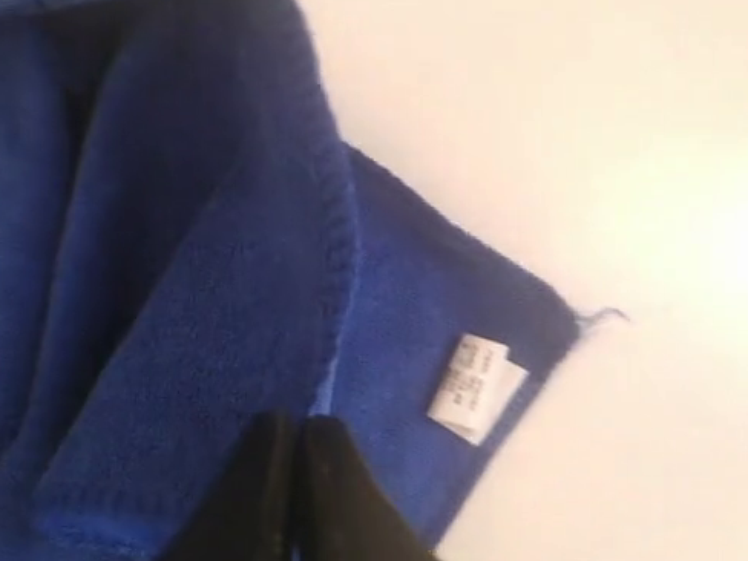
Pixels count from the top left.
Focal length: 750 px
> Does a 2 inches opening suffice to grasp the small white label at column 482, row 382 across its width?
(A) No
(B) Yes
(B) Yes
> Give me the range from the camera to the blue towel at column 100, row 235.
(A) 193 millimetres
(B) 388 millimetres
(A) 193 millimetres
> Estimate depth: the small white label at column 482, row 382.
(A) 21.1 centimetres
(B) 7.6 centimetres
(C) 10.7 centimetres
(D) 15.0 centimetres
(A) 21.1 centimetres
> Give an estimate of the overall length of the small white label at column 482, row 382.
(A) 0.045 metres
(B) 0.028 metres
(B) 0.028 metres
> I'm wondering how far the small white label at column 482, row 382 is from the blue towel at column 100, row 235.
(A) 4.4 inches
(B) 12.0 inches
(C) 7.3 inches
(A) 4.4 inches
